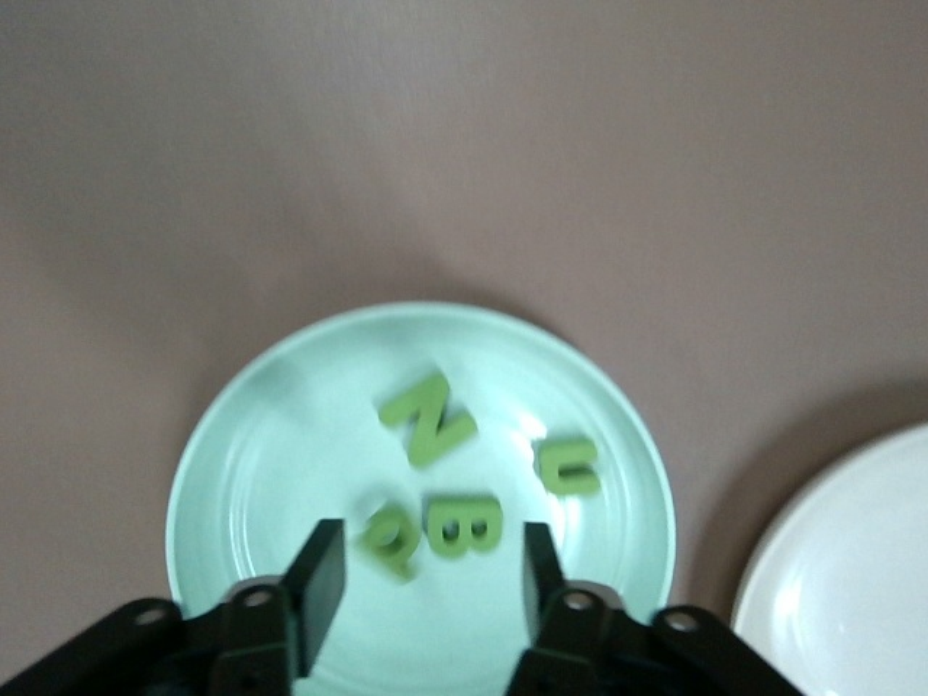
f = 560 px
Work out how much the end effector should move sideways and vertically to point at the green plate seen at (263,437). Tell me briefly.
=> Shift it 6.9 centimeters to the left and 2.5 centimeters up.
Relative to the claw's center line in the wrist camera, how far up or down is the green letters? Tell me briefly.
=> Should be 3.0 centimeters up.
What's the forward offset of the green letters from the fingertips along the tool axis? Tell me briefly.
=> Roughly 6.2 centimeters ahead of the tips.
What's the camera depth reading for the green plate? Tell me briefly.
=> Its depth is about 21.7 centimeters.
